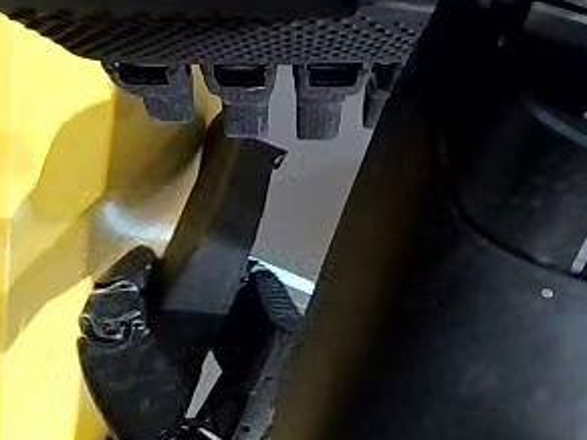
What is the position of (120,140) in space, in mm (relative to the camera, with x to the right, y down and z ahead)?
(-118, -55, 416)

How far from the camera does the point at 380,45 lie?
84 millimetres

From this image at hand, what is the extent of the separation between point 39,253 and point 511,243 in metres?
0.377

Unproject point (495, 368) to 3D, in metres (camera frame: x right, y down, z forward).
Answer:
(0.020, 0.015, 0.062)

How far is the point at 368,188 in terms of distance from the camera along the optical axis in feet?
0.231

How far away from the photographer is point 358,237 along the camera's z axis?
0.070 meters

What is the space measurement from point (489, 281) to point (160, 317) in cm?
27.9

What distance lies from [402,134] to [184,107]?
79 millimetres

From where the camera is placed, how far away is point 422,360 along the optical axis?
0.065 meters

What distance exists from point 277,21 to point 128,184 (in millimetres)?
395

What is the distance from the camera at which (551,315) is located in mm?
58

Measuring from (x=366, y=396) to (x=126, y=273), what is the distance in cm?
27.5

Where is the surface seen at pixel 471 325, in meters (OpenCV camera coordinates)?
(0.018, 0.010, 0.061)

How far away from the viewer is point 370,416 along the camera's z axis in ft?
0.232

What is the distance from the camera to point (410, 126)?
0.206 feet

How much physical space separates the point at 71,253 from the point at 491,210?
0.403 metres

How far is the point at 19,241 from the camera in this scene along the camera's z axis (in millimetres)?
364

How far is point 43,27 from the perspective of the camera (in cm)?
8.6
